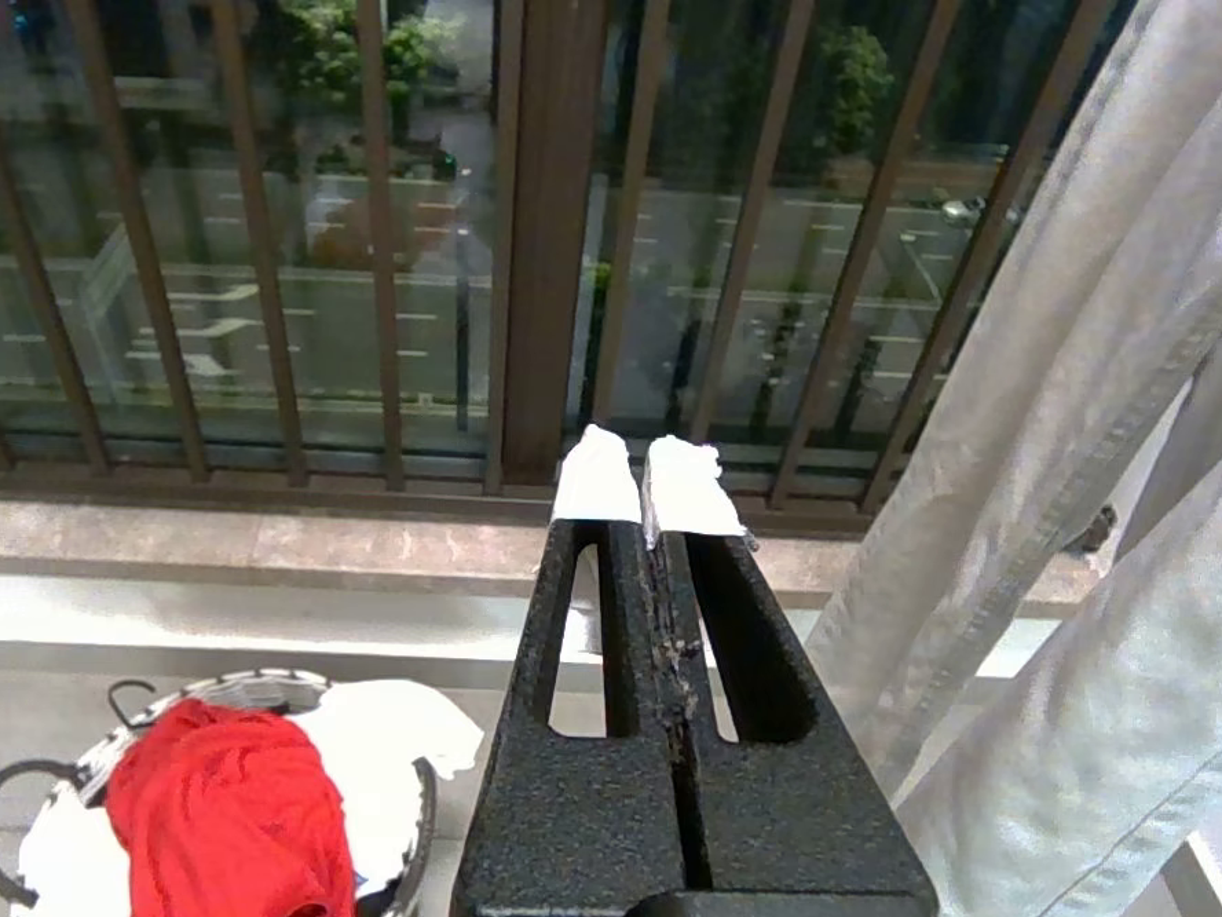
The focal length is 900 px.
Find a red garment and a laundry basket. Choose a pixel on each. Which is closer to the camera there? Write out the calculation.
Red garment: at (222, 803), depth ~ 85.5 cm
Laundry basket: at (277, 690), depth ~ 102.3 cm
Depths: 85.5 < 102.3
Answer: red garment
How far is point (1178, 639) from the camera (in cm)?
35.1
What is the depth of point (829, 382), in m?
1.135
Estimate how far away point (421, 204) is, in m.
0.976
